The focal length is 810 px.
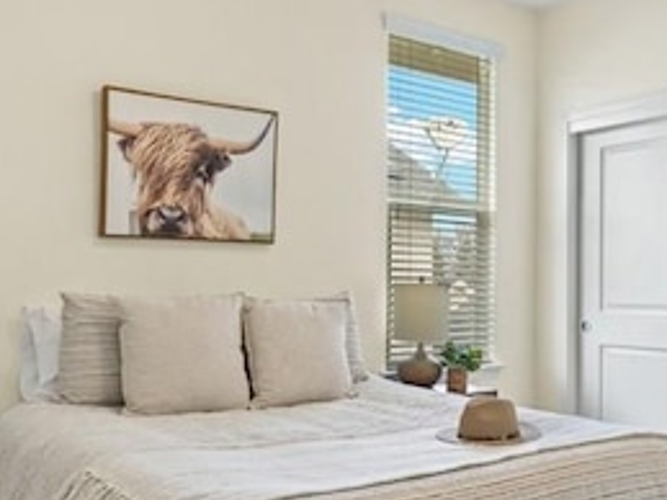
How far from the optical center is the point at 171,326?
2.88 meters

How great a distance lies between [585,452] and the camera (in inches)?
73.9

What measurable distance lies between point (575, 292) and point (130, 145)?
2.45 metres

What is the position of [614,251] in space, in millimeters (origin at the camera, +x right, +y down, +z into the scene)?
(1509, 8, 4213)

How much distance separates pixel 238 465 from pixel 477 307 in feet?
8.90

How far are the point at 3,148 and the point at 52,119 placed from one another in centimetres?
21

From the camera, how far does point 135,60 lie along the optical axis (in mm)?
3458

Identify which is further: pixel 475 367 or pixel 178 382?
pixel 475 367

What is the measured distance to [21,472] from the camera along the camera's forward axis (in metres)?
2.37

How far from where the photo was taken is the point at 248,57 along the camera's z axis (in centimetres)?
371

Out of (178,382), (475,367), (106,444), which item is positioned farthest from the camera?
(475,367)

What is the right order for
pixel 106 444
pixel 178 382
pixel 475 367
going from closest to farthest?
1. pixel 106 444
2. pixel 178 382
3. pixel 475 367

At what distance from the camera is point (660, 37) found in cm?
396

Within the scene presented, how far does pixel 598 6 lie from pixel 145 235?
2.65m

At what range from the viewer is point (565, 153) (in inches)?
175

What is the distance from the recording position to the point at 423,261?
4.18 m

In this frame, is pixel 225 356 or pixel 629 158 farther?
pixel 629 158

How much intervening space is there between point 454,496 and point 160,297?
1819mm

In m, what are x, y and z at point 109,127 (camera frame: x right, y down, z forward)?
(-0.85, -0.46, 3.34)

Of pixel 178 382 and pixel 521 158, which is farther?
pixel 521 158

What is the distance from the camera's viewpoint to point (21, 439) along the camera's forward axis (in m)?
2.55

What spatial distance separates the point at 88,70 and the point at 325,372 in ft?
4.90

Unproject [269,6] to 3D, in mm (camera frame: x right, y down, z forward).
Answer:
(-265, -1067, 3777)
